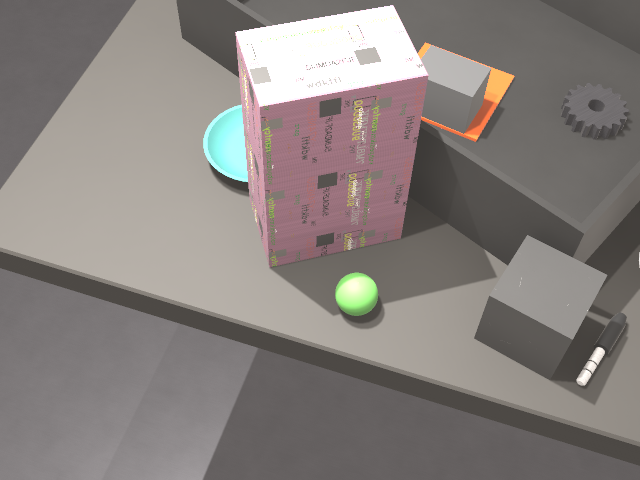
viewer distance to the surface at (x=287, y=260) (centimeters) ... 56.9
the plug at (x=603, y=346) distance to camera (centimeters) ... 52.9
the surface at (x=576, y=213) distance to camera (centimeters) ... 60.0
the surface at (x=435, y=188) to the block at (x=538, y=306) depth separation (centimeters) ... 8.6
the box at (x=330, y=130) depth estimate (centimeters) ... 47.2
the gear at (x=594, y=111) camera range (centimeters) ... 64.3
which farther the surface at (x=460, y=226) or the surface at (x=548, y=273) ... surface at (x=460, y=226)
